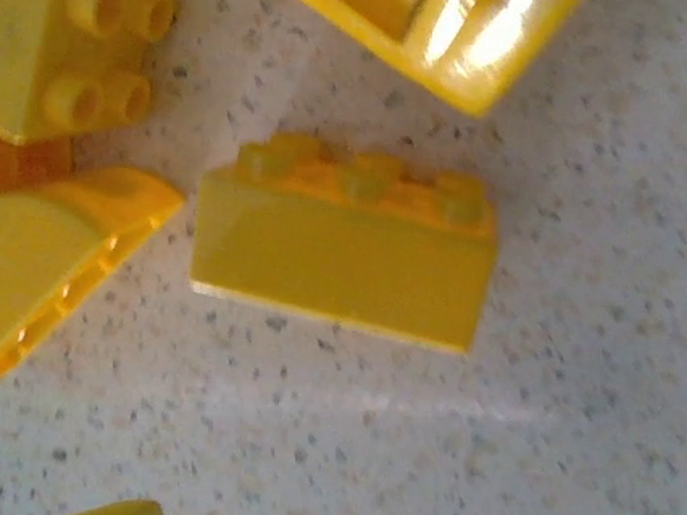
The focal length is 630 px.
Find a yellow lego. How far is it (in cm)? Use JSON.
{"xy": [349, 241], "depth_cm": 9.9}
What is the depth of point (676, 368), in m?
0.135
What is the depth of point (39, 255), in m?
0.105
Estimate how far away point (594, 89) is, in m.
0.117
